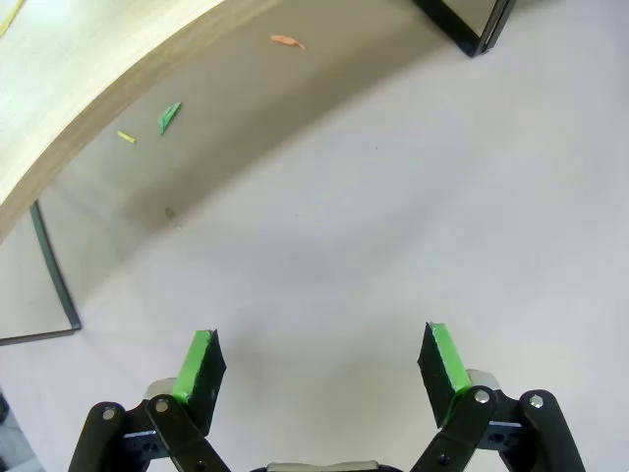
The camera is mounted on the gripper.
[INFO] the spot at pixel (356, 110) depth value: 24 cm
[INFO] depth of the spot at pixel (299, 39): 26 cm
[INFO] est. distance the spot at pixel (377, 135) to the spot at pixel (418, 103): 4 cm
[INFO] depth to the spot at pixel (231, 261): 25 cm
[INFO] the spot at pixel (418, 103) depth: 24 cm
